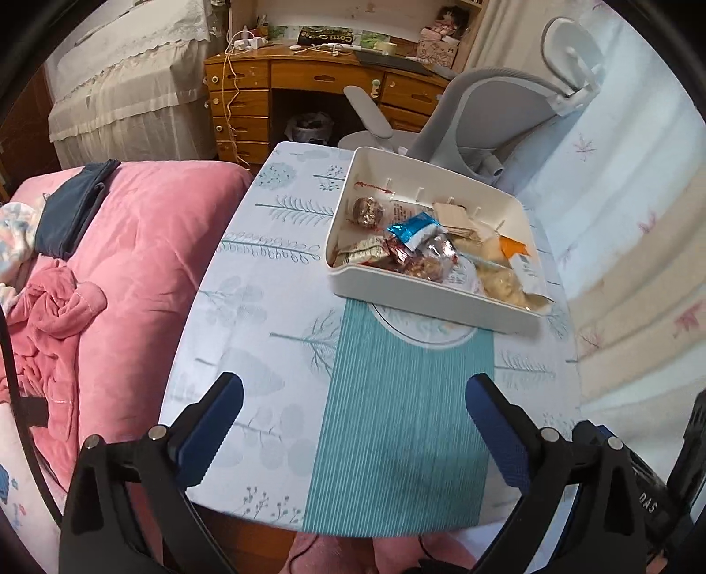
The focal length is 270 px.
Between the wooden desk at pixel (288, 84) and the tree-patterned cloth at pixel (274, 282), how far is it? Report lengths in meters. Number only.
1.100
distance from camera to the tree-patterned cloth at pixel (274, 282)? Report lengths in meters. Number only.
0.353
Tell me the distance from the camera to the white plastic bin at pixel (423, 304). Report lengths in meters. Number only.
0.339
What distance separates the blue-and-silver packet at pixel (412, 230) from the camera? Report lengths in meters. Number only.
0.335
Could you estimate how far the orange-and-white pouch at pixel (514, 249) is from the camera? Report lengths in meters. Number only.
0.366
Report the depth value at pixel (285, 149). Report lengths in meters. Number only.
0.504
Of the pink quilt at pixel (132, 247) and the round brown foil ball at pixel (368, 212), which is a longer way from the camera?
pink quilt
Okay, how far behind the grey office chair at pixel (493, 118) does the wooden desk at pixel (288, 84) sit? Report lengths in meters. Number only.
0.392
